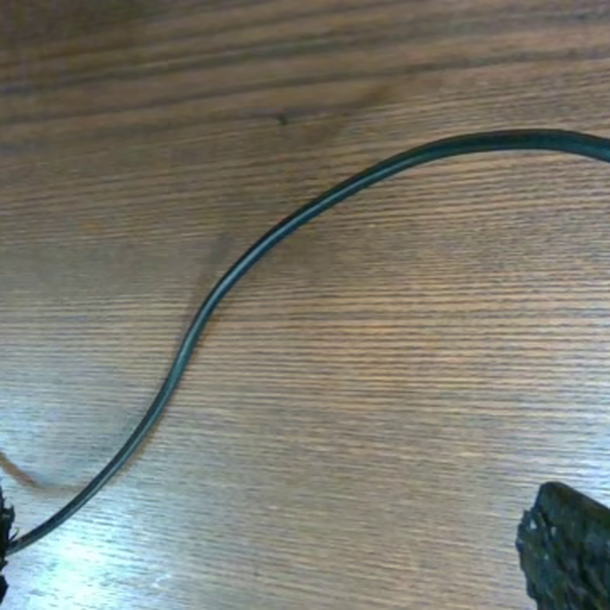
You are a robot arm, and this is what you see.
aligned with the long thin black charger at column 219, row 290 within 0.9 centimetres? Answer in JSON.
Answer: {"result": false}
